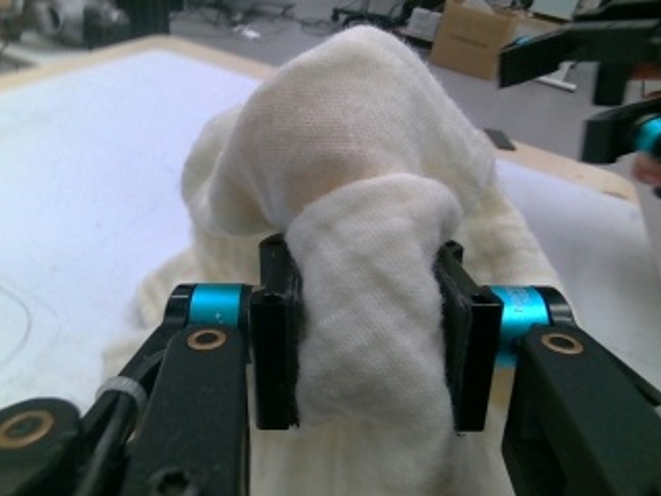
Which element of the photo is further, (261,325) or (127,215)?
(127,215)

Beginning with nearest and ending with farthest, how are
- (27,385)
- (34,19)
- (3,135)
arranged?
1. (27,385)
2. (3,135)
3. (34,19)

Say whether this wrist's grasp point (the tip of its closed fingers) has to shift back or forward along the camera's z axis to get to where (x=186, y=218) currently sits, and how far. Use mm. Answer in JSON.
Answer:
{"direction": "forward", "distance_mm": 153}

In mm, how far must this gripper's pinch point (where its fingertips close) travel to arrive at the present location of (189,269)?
139

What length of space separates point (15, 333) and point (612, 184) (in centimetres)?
46.7

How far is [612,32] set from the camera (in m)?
0.254

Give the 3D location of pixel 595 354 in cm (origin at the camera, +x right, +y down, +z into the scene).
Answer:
(4.0, 1.6, 7.0)

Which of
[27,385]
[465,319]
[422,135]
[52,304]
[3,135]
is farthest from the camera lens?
[3,135]

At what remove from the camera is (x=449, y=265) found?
9.1cm

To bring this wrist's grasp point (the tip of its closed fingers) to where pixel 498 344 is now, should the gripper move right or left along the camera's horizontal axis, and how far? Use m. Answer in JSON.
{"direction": "right", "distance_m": 0.024}

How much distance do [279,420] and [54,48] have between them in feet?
8.142

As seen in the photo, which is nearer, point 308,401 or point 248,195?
point 308,401

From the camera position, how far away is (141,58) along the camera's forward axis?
0.454m

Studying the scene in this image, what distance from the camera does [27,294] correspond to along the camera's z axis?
20.3 centimetres

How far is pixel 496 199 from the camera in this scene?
137mm

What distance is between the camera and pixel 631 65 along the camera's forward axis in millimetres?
257

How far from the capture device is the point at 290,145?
0.309 ft

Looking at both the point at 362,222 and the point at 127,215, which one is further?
the point at 127,215

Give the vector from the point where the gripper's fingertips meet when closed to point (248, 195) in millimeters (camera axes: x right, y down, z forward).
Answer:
(-26, -21, 1)

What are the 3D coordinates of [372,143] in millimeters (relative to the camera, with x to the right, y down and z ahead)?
(9, -21, 93)

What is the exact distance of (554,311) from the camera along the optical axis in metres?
0.083

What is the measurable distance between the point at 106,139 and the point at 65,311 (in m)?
0.169

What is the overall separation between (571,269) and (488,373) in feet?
0.820

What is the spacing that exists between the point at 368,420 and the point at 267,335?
0.079 ft

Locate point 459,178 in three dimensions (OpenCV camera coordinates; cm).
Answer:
(3.4, -1.9, 12.1)

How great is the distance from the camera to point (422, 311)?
8.1 cm

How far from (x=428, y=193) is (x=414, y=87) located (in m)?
0.027
